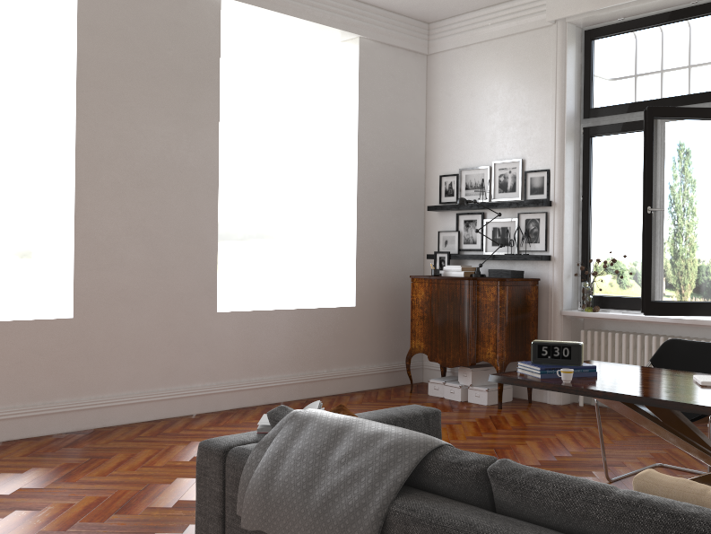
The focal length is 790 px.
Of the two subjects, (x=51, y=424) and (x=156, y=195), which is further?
(x=156, y=195)

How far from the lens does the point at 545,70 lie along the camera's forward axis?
7.65m

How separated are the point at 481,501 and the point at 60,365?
15.3 ft

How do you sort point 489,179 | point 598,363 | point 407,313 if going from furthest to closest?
point 407,313
point 489,179
point 598,363

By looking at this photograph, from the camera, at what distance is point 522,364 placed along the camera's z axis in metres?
4.33

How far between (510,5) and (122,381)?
5136 millimetres

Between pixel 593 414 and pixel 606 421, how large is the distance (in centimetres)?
32

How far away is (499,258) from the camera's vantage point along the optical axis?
7.85 meters

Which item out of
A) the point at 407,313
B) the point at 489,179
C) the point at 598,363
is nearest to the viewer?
the point at 598,363

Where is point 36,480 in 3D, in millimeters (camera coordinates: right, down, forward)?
(-1926, 1290, 4919)

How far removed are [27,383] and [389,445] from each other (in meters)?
4.33

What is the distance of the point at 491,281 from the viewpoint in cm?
733

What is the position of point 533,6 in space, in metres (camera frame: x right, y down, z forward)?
(1.75, -2.55, 7.71)

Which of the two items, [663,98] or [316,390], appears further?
[316,390]

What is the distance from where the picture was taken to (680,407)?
136 inches

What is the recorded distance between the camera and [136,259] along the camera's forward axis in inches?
260

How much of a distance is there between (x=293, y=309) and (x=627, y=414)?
4178 millimetres

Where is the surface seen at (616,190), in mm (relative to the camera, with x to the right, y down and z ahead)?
(2461, -719, 7379)

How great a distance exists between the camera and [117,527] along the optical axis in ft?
13.4

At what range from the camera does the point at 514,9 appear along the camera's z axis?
25.8ft

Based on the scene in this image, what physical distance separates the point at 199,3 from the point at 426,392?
14.2ft

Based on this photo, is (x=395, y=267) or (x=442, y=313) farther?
(x=395, y=267)

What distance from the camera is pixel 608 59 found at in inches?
293
